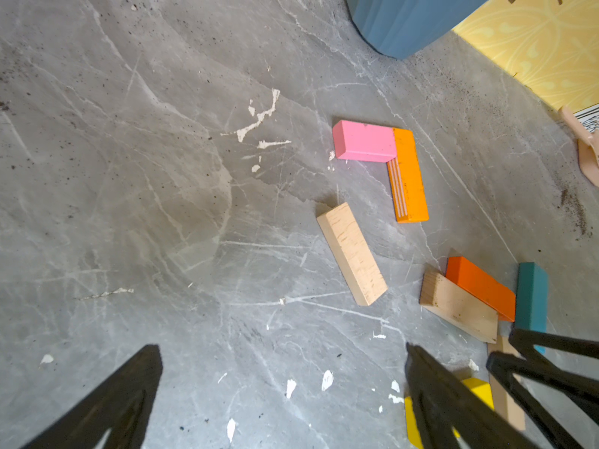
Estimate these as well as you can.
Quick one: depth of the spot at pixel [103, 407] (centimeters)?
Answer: 6.5
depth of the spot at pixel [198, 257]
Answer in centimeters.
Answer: 16.1
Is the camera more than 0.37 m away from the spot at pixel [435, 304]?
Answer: no
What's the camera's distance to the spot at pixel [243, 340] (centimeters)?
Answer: 16.6
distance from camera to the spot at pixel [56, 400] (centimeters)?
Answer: 11.8
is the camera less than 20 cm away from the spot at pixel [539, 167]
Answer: no
